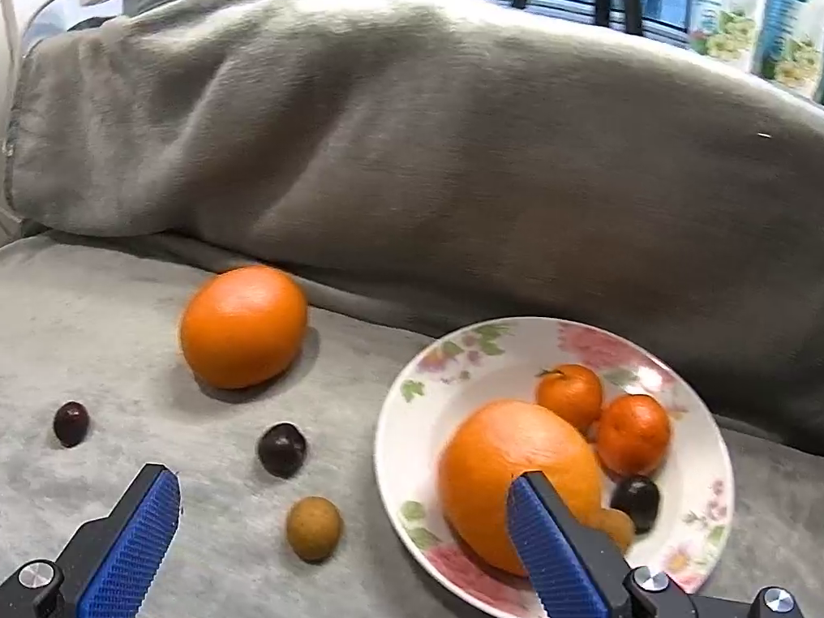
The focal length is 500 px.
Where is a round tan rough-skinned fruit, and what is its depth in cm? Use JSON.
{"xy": [315, 524], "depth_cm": 19.6}
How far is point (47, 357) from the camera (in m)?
0.30
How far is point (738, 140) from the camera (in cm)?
16.2
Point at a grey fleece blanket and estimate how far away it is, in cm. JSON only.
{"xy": [436, 143], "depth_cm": 23.3}
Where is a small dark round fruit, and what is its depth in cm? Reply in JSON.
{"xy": [283, 447], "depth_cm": 23.0}
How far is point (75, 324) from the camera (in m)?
0.33
